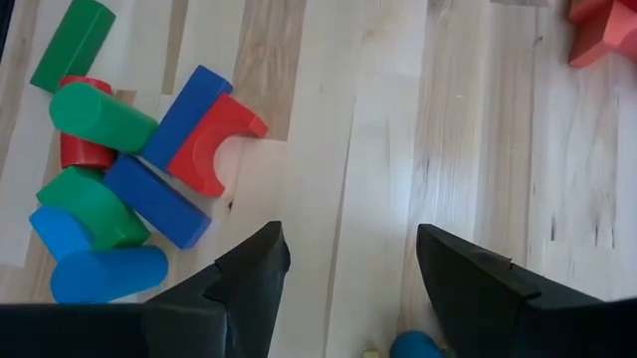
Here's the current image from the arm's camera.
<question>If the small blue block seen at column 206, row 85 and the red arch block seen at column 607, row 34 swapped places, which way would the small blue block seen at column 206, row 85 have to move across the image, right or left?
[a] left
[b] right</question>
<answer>[b] right</answer>
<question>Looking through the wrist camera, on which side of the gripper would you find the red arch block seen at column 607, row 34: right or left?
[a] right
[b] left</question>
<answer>[a] right</answer>
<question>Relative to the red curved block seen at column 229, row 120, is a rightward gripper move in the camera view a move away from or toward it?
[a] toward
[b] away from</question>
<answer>[b] away from</answer>
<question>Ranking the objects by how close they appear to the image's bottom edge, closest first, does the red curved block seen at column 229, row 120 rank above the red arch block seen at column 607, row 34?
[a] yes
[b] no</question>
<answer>[a] yes</answer>
